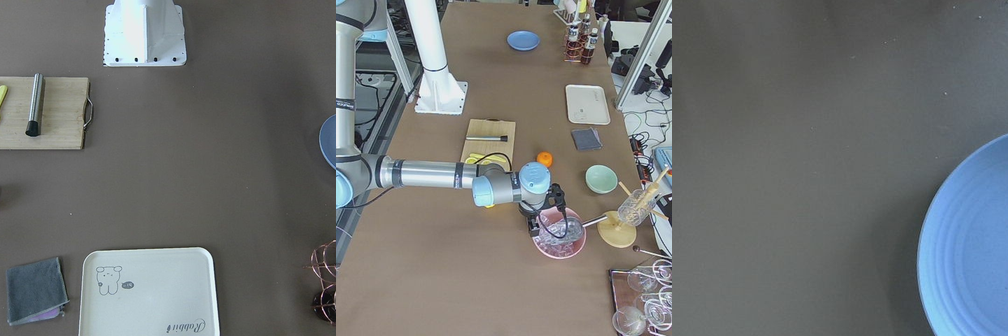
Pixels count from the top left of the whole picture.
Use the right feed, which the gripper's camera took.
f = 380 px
Prompt: From the camera, how far is the plate at [1005, 259], in inches?
Response: 13.1 inches

Prompt: Can you tell how far the spot at [965, 42] is from the camera, in inches?
Response: 13.7 inches

Prompt: Depth estimate for the spot at [840, 173], please. Use inches.
Response: 13.2 inches

Prompt: Find the distance between the plate at [1005, 259] and the spot at [988, 25]. Use inches.
Response: 8.1 inches

